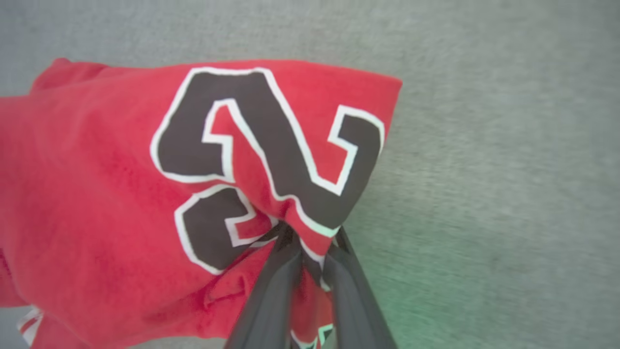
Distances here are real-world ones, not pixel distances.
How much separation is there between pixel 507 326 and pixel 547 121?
9.6 centimetres

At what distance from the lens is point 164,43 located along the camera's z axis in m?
0.150

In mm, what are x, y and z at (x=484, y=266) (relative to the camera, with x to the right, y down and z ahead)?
(79, 42, 105)

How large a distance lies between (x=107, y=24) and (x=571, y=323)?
0.318m

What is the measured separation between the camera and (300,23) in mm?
137

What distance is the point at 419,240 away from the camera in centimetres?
11.1

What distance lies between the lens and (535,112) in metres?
0.112

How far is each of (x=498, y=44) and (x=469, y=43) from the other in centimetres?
1.5

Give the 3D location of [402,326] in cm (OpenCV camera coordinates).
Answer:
(4.3, 7.0, 10.8)

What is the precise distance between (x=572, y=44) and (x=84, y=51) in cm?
30.1

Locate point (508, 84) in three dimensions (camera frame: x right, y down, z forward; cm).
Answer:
(9.9, -4.4, 11.6)

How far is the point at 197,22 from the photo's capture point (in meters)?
0.149

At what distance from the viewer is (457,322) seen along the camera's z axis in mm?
105

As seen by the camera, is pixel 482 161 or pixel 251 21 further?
pixel 251 21

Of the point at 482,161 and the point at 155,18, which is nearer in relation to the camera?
the point at 482,161

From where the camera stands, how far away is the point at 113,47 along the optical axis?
15.8cm

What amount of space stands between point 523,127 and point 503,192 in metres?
0.033

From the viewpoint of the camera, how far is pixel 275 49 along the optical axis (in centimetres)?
13.7

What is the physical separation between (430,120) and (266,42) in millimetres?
100

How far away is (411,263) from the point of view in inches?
4.33
